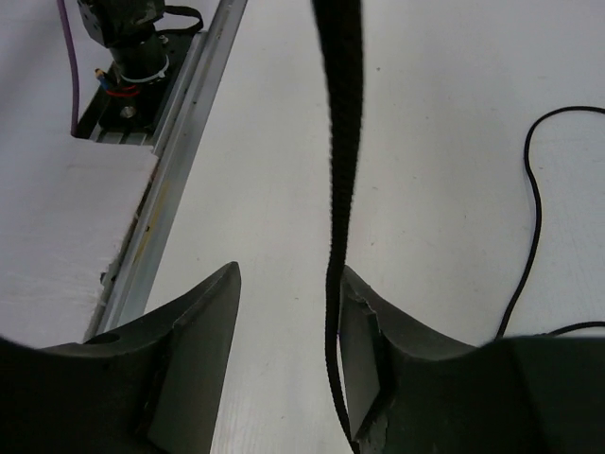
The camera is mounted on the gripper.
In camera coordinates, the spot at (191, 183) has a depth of 15.9 inches.
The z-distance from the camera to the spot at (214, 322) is 4.3 inches.
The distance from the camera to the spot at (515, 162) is 15.7 inches.
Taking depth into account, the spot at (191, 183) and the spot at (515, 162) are 13.9 inches apart.
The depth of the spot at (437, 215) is 14.5 inches.
